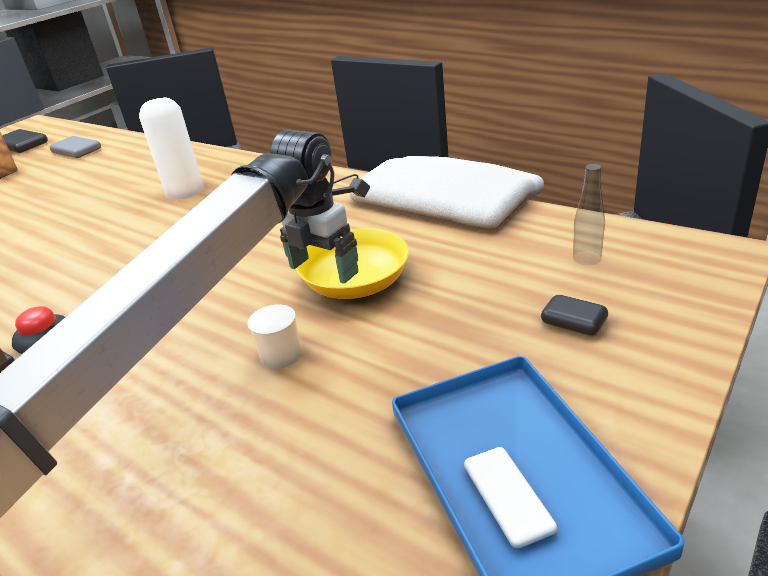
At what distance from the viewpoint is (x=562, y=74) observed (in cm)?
267.3

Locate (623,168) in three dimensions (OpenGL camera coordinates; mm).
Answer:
(1018, 508, -2734)

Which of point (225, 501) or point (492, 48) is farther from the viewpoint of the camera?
point (492, 48)

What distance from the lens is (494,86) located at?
9.438 ft

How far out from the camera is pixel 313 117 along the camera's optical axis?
3606 mm

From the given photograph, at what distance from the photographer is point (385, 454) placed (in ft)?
2.93

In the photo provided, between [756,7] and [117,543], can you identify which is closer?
[117,543]

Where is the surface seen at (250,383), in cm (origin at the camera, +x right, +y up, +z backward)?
(-21.9, -15.6, -105.3)

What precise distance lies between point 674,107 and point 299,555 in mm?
1461

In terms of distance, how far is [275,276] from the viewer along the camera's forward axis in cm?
132.3

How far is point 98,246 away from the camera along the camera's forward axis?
1.53 metres

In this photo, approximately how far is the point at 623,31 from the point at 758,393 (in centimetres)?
141.5

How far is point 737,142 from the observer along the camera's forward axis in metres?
1.45

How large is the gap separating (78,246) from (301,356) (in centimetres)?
77.6

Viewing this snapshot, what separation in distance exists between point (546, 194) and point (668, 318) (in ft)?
6.66

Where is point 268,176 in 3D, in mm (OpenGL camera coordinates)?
(-150, 145, -833)

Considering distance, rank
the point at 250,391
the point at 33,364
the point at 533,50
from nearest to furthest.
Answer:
the point at 33,364 < the point at 250,391 < the point at 533,50

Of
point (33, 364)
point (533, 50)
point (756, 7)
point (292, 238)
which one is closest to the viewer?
point (33, 364)

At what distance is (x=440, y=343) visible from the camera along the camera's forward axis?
108.1cm

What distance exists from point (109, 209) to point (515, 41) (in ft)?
6.01

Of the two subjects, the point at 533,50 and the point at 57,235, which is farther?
the point at 533,50

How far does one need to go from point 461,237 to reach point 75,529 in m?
0.88

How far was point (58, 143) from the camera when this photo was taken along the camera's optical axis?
2.13m
